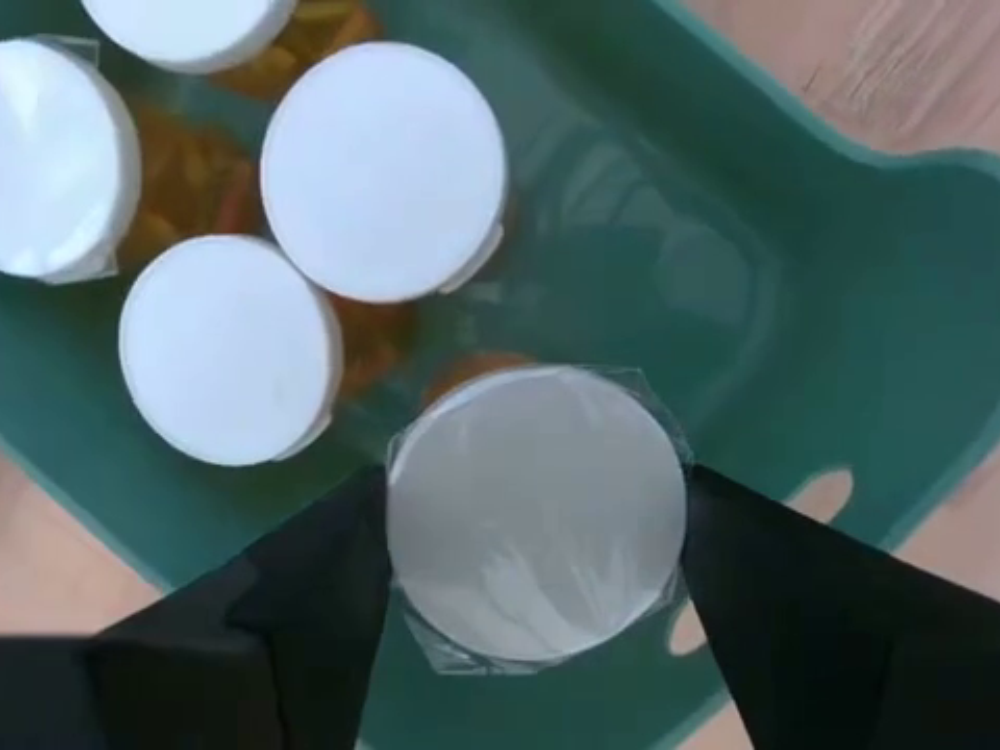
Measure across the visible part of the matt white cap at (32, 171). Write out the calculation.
Actual size ≈ 4.3 cm
Edge pixels: (32, 42), (32, 276)
Apparent size = 276 - 42 = 234 px
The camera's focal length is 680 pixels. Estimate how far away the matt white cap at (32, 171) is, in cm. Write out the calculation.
Depth = focal length * actual size / apparent size = 680 * 4.3 / 234 = 12.5 cm
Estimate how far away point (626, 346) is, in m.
0.182
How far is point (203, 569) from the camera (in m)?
0.128
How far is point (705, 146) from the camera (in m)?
0.159
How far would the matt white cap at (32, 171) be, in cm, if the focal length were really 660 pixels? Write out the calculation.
Depth = focal length * actual size / apparent size = 660 * 4.3 / 234 = 12.1 cm
